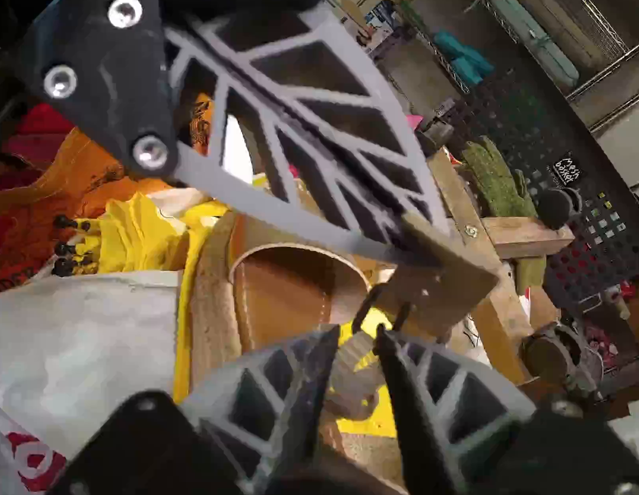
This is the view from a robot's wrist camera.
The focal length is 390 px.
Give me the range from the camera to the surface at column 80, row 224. About 9.4 inches.
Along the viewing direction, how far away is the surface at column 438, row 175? About 17.9 inches.
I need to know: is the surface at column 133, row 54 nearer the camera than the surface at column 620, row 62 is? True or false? True.
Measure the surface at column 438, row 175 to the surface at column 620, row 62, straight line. About 78.2 inches.
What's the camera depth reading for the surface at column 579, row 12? About 65.4 inches.
